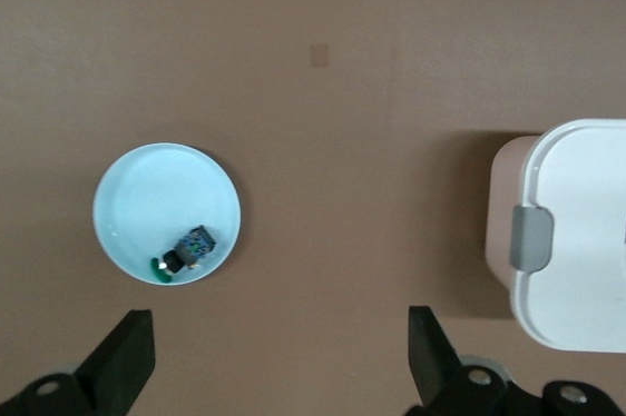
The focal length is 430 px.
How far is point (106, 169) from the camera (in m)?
0.561
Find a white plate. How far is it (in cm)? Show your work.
Position in the image: (163, 190)
Edge pixels: (94, 214), (240, 214)
Apparent size = 240 - 94 = 146 px
Physical size: about 18.6 cm
Depth = focal length * physical size / apparent size = 430 * 18.6 / 146 = 54.8 cm
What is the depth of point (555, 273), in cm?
41.9
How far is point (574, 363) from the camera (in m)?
0.591
